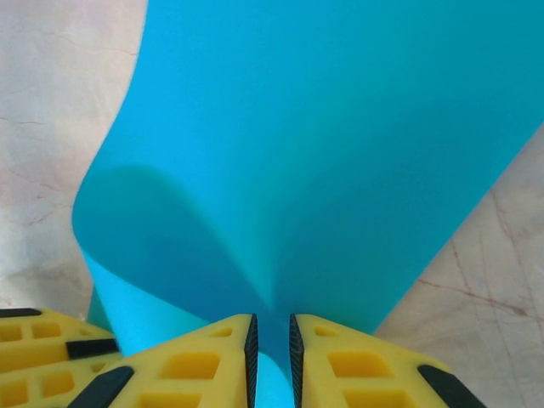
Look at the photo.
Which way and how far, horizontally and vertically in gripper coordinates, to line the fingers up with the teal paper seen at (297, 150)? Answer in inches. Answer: right: 0.2 and up: 1.9
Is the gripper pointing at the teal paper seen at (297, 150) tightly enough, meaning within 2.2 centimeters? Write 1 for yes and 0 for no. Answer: 0
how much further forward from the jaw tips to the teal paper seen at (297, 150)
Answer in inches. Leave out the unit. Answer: 0.4
